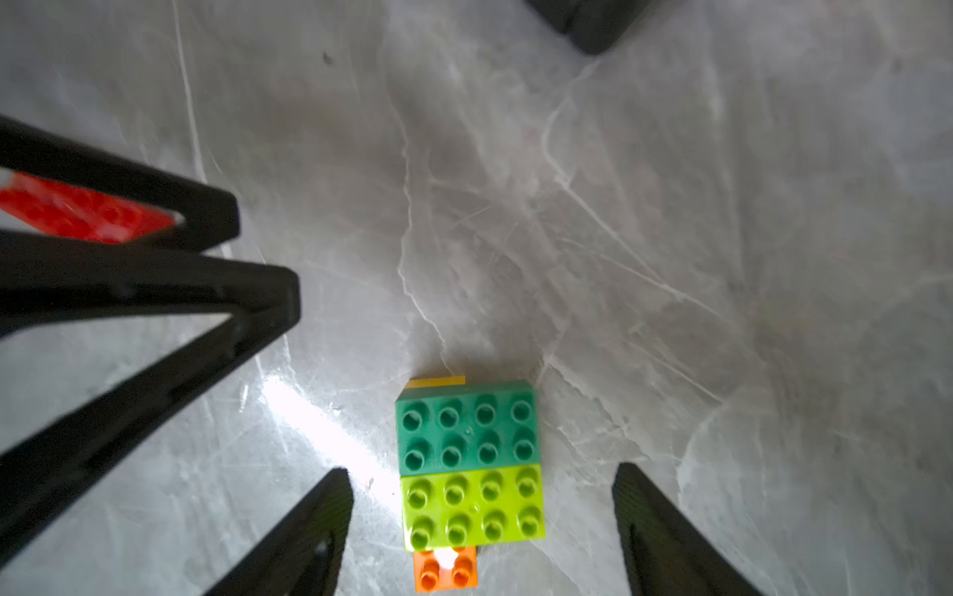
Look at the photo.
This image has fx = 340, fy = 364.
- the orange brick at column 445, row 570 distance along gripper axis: 3 centimetres
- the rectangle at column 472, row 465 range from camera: 15 centimetres
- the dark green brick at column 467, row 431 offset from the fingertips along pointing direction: 5 centimetres
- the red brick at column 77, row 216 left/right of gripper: left
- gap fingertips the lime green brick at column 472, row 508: 7 centimetres
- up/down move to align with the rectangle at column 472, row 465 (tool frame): 4 centimetres down
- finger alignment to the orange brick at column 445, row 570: 1 centimetre left and 10 centimetres down
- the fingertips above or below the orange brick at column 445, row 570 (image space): above
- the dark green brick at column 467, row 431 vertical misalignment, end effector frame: 3 centimetres down
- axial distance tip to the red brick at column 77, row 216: 10 centimetres
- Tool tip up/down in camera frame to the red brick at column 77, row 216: up
